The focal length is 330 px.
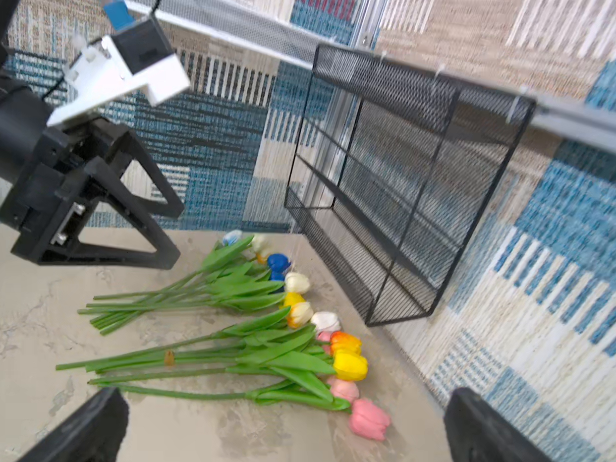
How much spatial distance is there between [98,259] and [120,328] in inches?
10.63

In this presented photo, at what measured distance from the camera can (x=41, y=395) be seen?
0.329 metres

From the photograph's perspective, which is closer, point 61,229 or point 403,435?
point 61,229

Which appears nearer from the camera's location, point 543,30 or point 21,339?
point 21,339

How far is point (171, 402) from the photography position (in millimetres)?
370

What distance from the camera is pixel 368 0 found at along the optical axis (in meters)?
0.658

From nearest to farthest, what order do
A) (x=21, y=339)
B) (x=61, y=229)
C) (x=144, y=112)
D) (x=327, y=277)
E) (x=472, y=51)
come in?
1. (x=61, y=229)
2. (x=21, y=339)
3. (x=472, y=51)
4. (x=144, y=112)
5. (x=327, y=277)

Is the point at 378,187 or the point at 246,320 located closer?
the point at 246,320

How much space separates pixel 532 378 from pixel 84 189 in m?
0.508

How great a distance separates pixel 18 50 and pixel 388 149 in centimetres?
61.5

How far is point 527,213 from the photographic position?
44.3cm

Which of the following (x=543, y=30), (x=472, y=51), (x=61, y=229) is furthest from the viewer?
(x=472, y=51)

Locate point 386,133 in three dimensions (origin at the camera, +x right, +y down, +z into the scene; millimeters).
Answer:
(141, -166, 615)

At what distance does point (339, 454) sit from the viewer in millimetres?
387

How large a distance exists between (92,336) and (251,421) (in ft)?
0.716

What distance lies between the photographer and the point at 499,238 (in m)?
0.473

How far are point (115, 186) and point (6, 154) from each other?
0.241ft

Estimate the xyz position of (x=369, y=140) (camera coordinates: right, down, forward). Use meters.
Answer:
(0.118, -0.165, 0.654)

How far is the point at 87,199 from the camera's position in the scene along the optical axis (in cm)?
18.1

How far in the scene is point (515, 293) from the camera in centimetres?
45.3

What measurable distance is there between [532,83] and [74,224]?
1.679 feet

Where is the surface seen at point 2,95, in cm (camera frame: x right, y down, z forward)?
(-18.7, -7.7, 18.9)

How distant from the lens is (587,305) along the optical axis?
1.285ft
